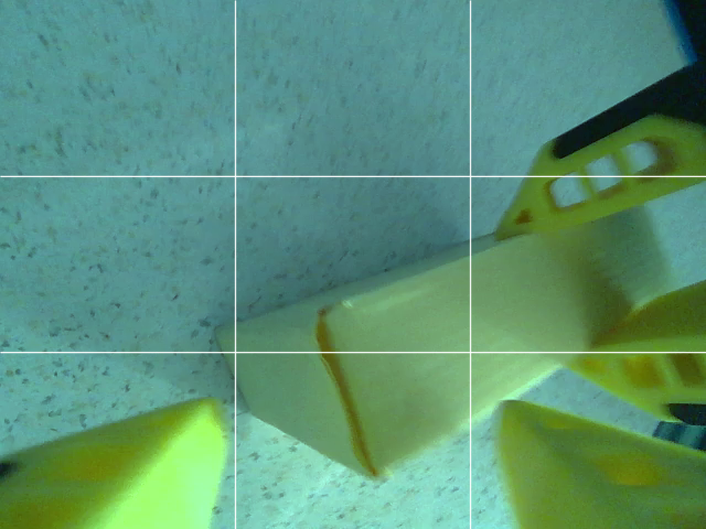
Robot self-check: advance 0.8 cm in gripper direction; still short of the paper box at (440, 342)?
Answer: Yes
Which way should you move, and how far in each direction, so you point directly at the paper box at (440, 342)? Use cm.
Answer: 2.0 cm to the right, 0.7 cm up
